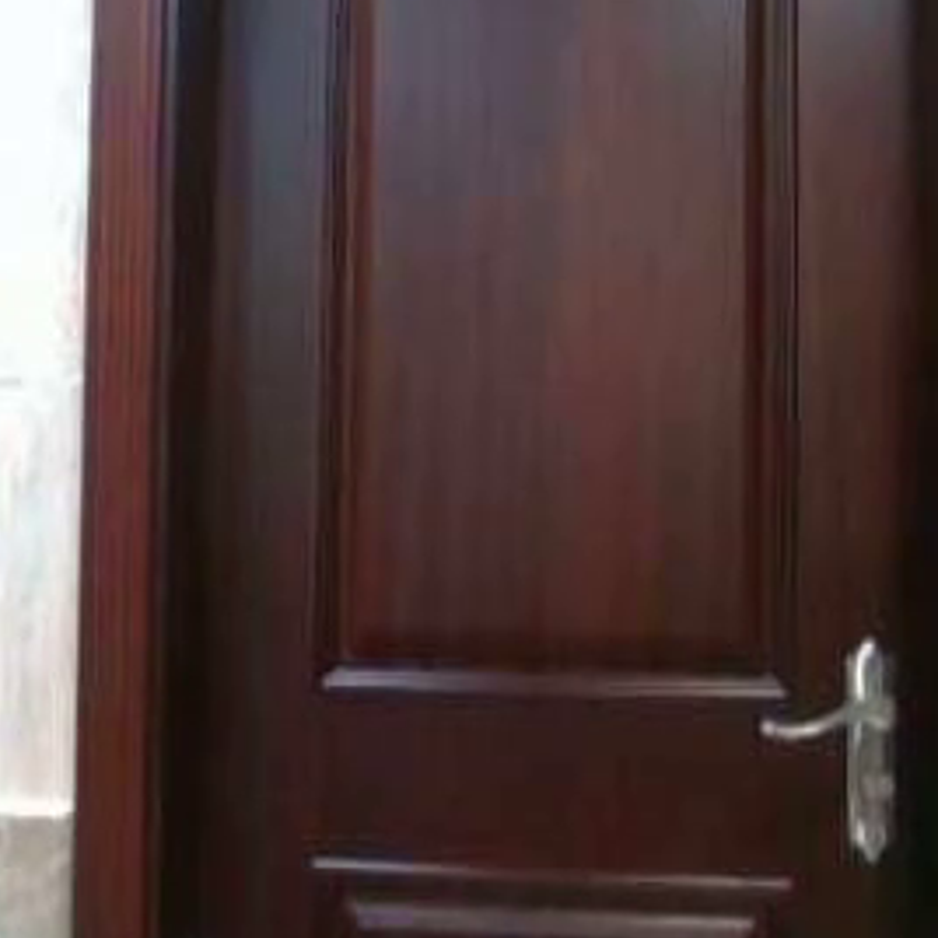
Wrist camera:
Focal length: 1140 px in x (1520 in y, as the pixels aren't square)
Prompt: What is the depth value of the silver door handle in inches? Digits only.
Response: 39.4

